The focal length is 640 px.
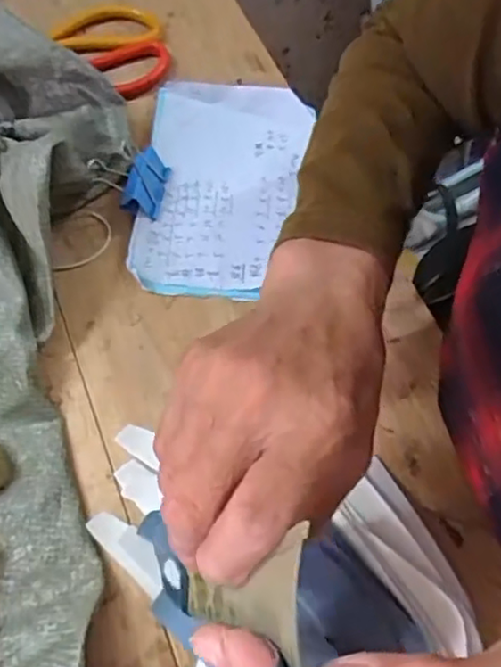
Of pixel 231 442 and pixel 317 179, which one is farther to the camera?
pixel 317 179

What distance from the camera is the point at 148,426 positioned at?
0.41 metres

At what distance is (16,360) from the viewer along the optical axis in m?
0.39

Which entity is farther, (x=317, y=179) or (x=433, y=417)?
(x=433, y=417)

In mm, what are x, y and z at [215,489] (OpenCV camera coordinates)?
(-11, 49, 204)

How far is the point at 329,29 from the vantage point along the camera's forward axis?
3.518ft

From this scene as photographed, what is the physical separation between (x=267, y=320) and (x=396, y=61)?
0.18 meters

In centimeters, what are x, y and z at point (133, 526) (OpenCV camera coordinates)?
(-6.8, 11.2, 37.3)

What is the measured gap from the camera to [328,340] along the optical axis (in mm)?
236

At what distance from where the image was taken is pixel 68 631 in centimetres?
33.3

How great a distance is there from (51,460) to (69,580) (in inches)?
2.72

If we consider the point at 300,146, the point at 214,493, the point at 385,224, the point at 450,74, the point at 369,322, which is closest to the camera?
the point at 214,493

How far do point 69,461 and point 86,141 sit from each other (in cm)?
22.9

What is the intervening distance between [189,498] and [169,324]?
0.24m

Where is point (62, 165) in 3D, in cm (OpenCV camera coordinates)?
(-12.4, -11.1, 41.5)

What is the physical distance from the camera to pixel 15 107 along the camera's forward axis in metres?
0.49

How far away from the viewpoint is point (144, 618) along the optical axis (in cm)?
35.9

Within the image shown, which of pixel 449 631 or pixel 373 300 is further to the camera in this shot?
pixel 449 631

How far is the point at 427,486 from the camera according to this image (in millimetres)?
390

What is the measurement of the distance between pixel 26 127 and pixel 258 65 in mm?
217

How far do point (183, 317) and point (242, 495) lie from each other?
259 mm

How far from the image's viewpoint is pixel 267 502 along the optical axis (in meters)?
0.19

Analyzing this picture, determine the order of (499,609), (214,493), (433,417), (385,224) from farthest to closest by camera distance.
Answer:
1. (433,417)
2. (499,609)
3. (385,224)
4. (214,493)
